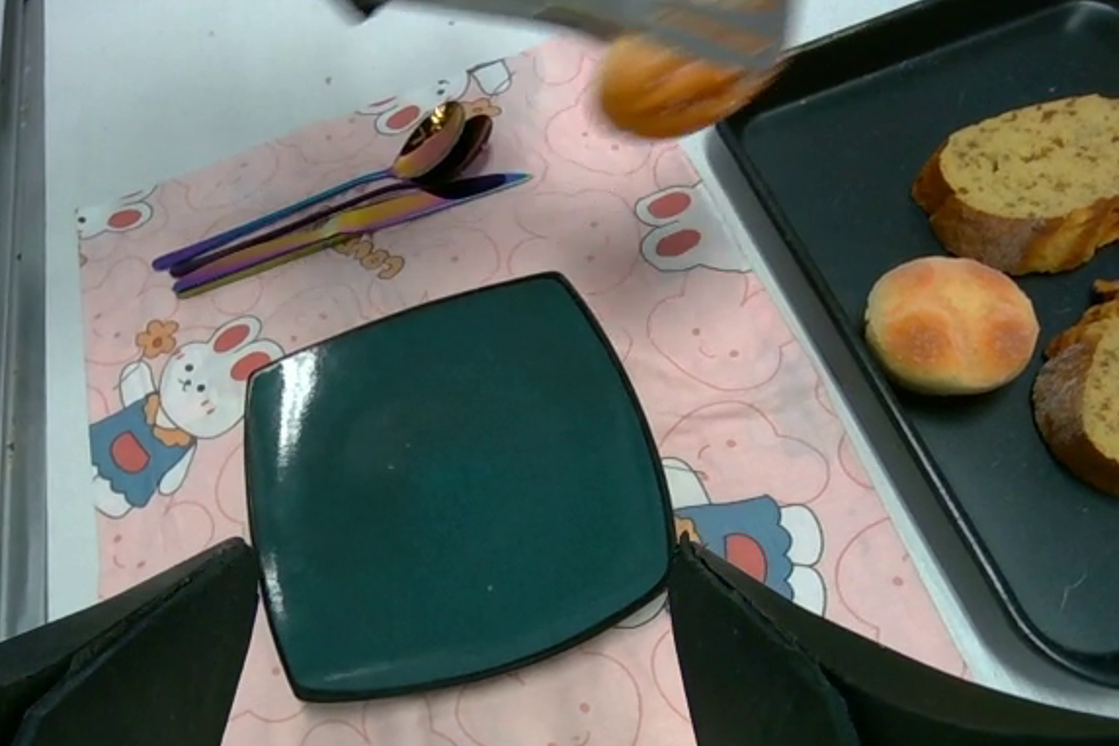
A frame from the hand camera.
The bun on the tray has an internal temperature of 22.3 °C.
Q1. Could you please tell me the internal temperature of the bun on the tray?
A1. The internal temperature of the bun on the tray is 22.3 °C.

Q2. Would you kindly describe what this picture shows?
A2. An empty dark green plate and some shiny cutlery lie on a pink rabbit-patterned cloth, beside a dark tray of bread, with a blurred piece of bread held above.

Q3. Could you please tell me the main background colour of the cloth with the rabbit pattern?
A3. Pink

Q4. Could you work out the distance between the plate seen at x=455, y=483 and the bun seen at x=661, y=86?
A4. Approx. 180 millimeters

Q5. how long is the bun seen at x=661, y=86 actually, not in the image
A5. Approx. 51 millimeters

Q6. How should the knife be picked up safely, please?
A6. By the handle, not the blade

